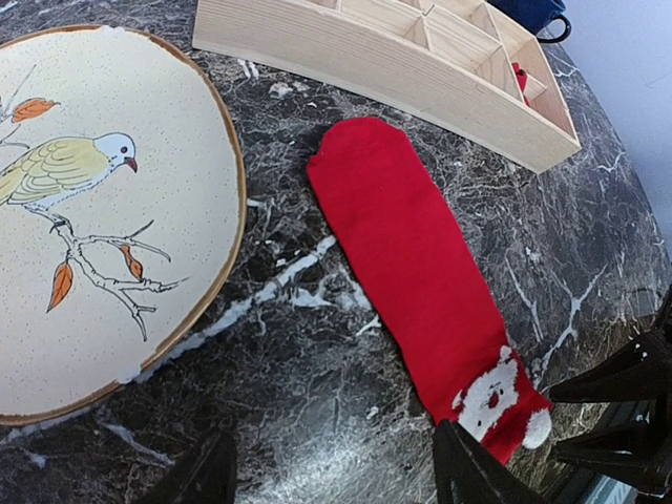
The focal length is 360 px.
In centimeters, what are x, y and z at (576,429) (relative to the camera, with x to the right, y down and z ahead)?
(20.6, 14.6, 22.4)

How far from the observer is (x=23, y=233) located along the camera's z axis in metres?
0.121

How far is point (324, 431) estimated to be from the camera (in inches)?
6.23

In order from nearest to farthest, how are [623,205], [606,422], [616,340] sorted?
[606,422] → [616,340] → [623,205]

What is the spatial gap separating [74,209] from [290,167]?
115 millimetres

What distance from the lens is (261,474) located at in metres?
0.141

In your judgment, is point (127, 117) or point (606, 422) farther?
point (606, 422)

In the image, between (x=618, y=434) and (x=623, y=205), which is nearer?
(x=618, y=434)

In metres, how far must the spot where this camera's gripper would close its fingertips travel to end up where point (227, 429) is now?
0.074

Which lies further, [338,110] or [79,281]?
[338,110]

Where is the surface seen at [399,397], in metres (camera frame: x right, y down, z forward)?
(0.038, 0.076, 0.177)

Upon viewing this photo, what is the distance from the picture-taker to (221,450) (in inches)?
3.07

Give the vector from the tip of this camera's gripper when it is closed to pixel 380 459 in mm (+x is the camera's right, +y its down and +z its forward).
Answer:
(25, 54, 73)

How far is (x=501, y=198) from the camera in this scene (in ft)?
0.843

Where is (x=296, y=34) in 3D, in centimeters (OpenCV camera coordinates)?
(-1.8, -13.0, 18.7)

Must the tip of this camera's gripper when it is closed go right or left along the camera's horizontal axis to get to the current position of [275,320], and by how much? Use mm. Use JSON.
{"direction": "left", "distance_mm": 26}

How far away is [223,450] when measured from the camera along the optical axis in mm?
80

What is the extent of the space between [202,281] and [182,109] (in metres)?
0.089

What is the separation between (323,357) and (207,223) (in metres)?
0.083

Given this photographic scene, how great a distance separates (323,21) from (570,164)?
31.8 centimetres

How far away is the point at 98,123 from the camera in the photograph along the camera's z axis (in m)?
0.148

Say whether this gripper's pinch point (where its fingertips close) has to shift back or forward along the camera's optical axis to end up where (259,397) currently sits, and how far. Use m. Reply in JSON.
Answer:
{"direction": "forward", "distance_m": 0.062}

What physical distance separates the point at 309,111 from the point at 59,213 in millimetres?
153

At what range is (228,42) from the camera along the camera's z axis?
192mm

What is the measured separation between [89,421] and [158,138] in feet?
0.443

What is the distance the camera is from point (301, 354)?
16.6 centimetres

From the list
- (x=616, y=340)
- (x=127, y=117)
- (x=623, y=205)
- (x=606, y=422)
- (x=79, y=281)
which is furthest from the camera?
(x=623, y=205)
